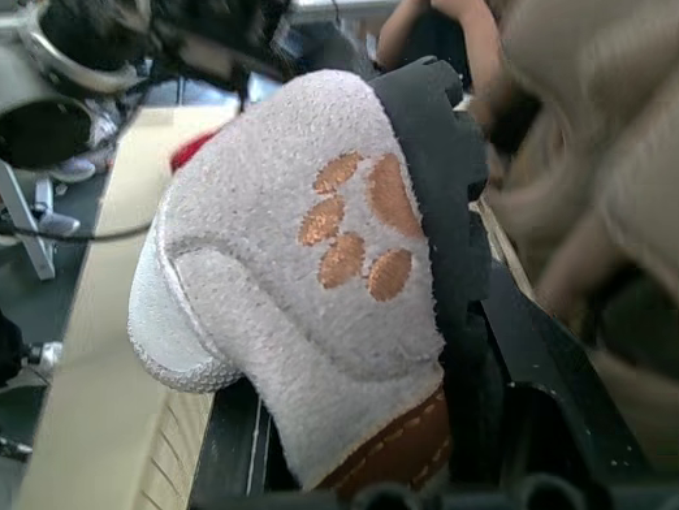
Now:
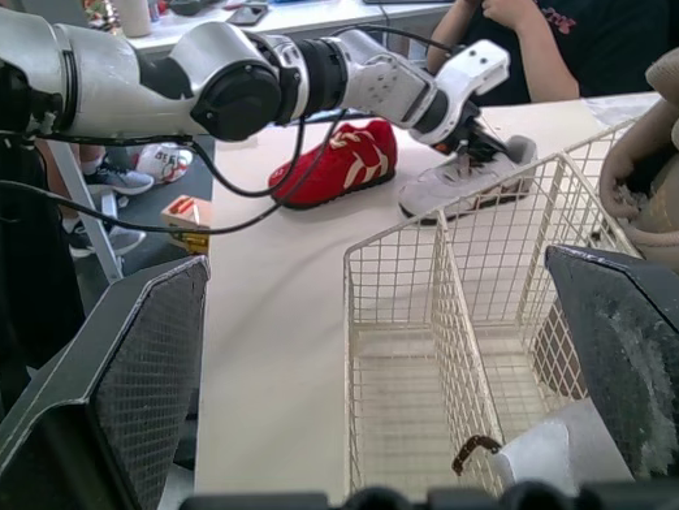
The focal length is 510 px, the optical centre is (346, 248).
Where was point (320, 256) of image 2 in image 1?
hidden
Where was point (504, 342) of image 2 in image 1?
hidden
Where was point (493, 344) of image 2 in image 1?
hidden
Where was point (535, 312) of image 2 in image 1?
hidden
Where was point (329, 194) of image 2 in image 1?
hidden
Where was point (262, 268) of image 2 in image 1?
hidden
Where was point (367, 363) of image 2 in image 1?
hidden
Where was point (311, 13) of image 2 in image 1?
out of view
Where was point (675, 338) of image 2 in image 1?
on the gripper
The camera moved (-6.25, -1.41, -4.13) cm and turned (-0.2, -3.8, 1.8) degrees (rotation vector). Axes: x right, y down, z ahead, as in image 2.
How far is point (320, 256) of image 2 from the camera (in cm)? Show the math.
Same point in image 1: hidden, so can't triangulate
Estimated depth ~ 51.9 cm
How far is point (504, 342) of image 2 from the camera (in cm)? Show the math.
Same point in image 1: hidden, so can't triangulate
Estimated depth ~ 42.7 cm
